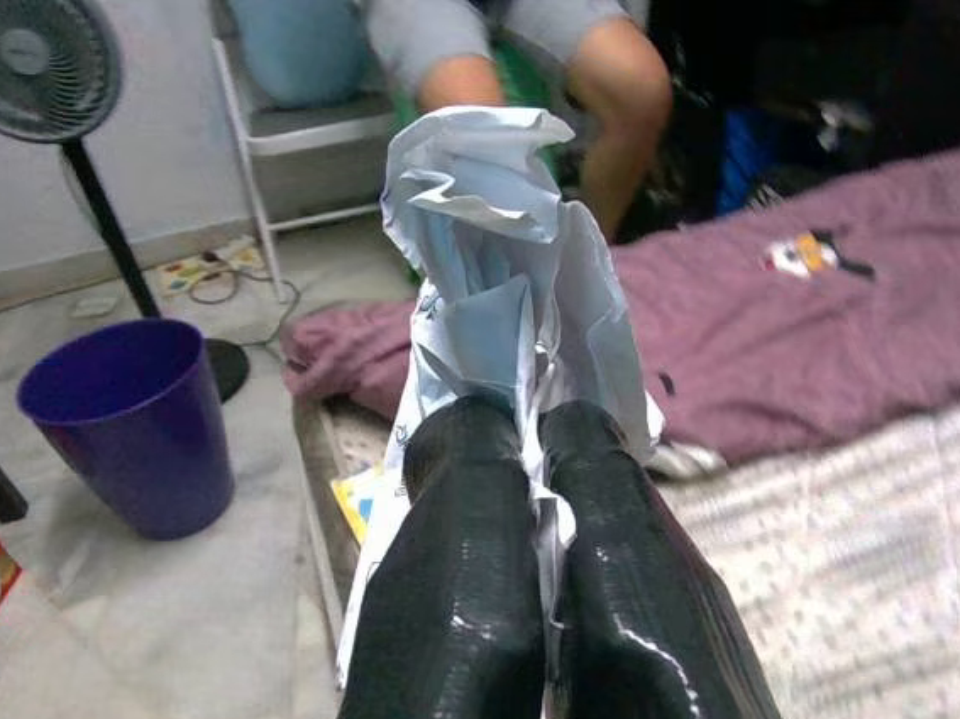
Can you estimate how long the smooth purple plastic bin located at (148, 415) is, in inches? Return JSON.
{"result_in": 13.1}
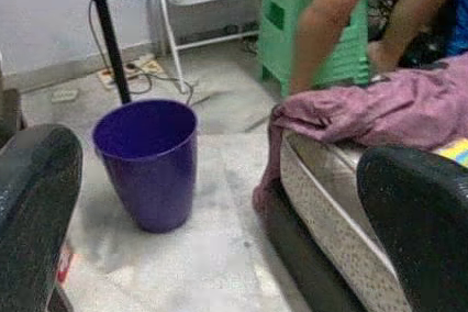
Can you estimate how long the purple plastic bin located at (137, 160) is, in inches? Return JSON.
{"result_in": 13.0}
